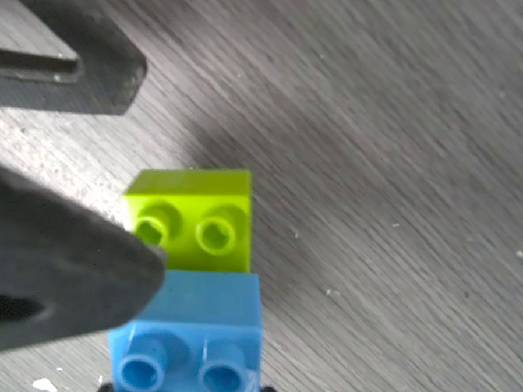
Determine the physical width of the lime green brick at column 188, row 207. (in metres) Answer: Somewhere near 0.027 metres.
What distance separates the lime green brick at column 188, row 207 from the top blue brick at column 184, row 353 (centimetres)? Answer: It comes to 2.8 centimetres.
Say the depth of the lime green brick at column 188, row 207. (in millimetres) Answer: Depth: 87 millimetres.
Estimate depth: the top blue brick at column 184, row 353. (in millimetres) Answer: It's roughly 76 millimetres from the lens.
